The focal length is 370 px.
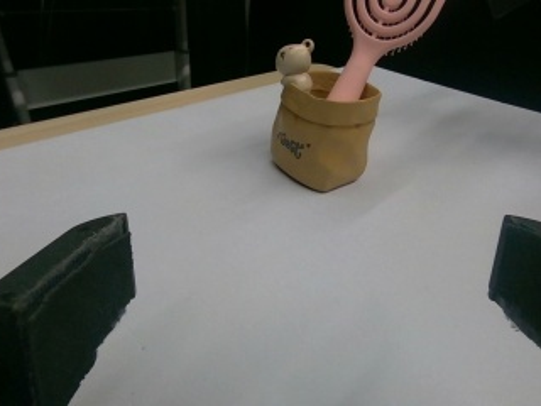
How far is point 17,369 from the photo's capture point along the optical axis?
5.6 cm

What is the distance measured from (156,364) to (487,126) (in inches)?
18.54

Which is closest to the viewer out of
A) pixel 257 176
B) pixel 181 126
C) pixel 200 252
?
pixel 200 252

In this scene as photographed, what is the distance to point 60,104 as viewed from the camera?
155.7 cm

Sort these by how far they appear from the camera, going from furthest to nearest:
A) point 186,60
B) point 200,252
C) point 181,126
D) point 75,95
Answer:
point 186,60, point 75,95, point 181,126, point 200,252

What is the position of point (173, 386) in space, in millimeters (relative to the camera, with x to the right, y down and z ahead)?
(-43, 82, 164)

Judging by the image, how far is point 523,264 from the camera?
2.80 inches

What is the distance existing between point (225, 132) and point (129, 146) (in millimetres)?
95

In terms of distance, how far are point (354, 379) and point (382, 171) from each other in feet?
0.700

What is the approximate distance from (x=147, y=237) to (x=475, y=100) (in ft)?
1.687

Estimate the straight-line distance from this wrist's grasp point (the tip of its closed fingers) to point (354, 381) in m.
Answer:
0.101

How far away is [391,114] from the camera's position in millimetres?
466

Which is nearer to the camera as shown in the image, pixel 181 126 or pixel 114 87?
pixel 181 126

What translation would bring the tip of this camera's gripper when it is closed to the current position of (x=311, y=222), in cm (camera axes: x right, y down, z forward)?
(1.8, 0.7, 15.6)

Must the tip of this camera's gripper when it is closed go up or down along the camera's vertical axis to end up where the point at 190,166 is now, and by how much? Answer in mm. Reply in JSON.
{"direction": "up", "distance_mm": 39}

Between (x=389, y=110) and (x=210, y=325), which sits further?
(x=389, y=110)

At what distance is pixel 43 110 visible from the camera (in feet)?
5.044

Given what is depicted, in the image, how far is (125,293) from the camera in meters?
0.082

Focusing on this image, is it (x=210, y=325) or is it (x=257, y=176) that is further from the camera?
(x=257, y=176)

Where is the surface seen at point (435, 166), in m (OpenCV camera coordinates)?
(0.163, -0.036, 0.358)

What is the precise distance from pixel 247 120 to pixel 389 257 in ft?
0.770

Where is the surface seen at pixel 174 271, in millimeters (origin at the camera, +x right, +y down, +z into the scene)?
(-57, 41, 220)

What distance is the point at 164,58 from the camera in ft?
5.912

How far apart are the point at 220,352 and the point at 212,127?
10.37 inches

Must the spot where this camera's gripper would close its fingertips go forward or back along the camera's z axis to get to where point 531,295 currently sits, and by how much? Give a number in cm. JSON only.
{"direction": "back", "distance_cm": 4.4}

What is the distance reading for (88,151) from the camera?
33.0 centimetres

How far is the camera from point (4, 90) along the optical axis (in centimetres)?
134.4
